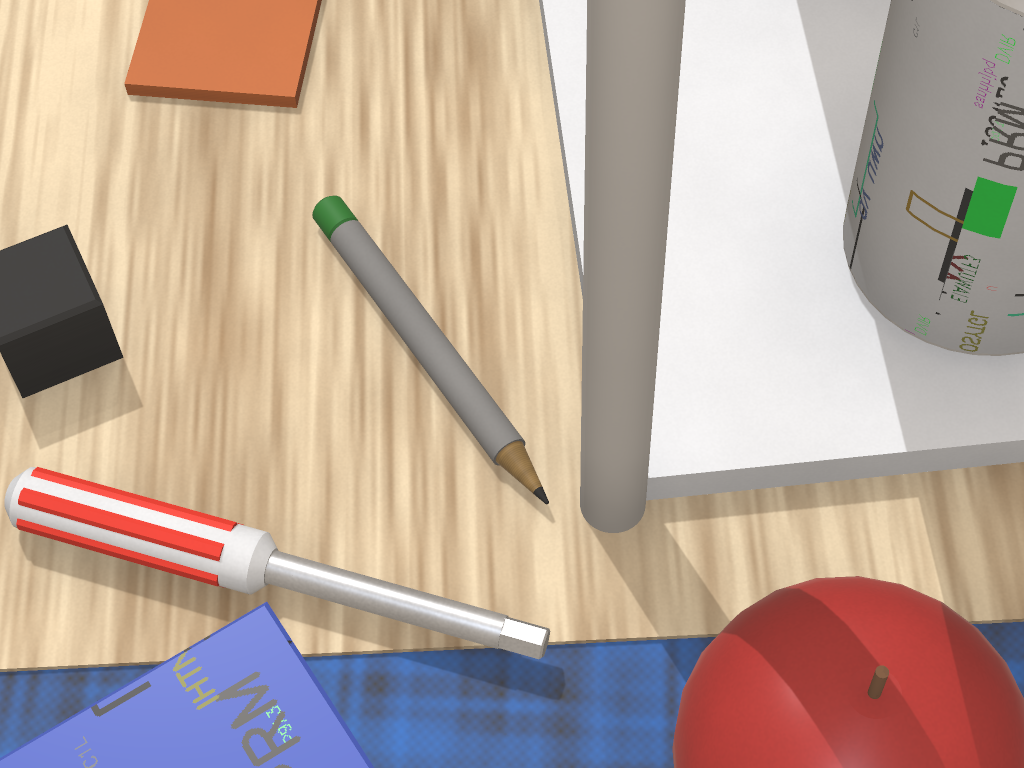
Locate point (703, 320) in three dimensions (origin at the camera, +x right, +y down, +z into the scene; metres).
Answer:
(0.047, -0.016, 0.454)

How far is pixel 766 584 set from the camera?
42.9 centimetres

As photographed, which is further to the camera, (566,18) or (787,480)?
(566,18)

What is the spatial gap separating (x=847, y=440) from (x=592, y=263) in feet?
0.374

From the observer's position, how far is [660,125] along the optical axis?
0.311 metres

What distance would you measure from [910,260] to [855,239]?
23 mm

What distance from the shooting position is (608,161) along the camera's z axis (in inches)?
12.54

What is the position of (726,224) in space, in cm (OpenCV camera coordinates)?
(5.4, -4.0, 46.9)

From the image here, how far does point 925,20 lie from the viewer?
14.60 inches

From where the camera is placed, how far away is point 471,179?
1.616 ft

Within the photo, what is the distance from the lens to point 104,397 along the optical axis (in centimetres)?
46.0

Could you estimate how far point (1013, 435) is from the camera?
1.428 feet

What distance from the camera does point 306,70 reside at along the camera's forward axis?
514mm

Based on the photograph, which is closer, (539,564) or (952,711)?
(952,711)

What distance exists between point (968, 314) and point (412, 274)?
14.0 centimetres

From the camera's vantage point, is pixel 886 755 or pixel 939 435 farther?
pixel 939 435

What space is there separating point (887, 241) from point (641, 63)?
149 millimetres
